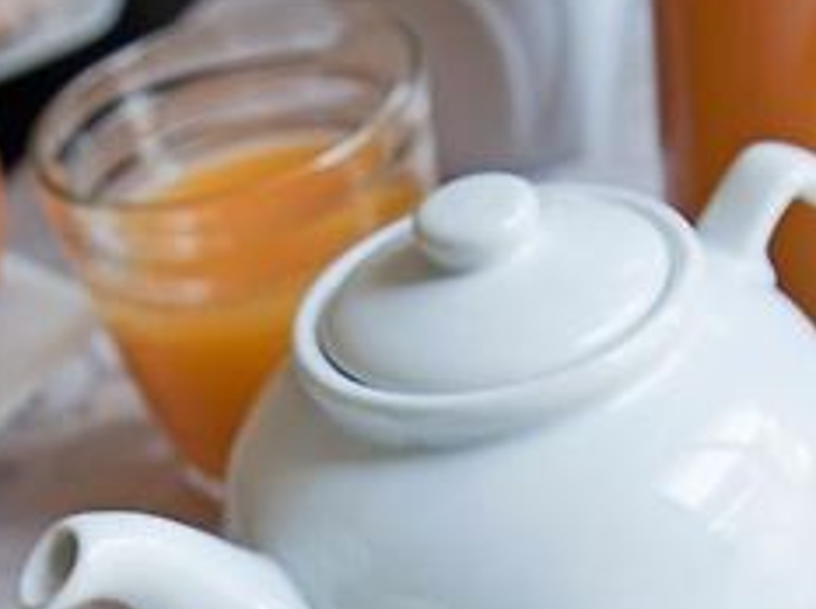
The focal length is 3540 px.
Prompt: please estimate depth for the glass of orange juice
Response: 0.749 m

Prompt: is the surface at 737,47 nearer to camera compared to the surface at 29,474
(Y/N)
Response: Y

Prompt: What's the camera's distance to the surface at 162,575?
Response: 0.642 m

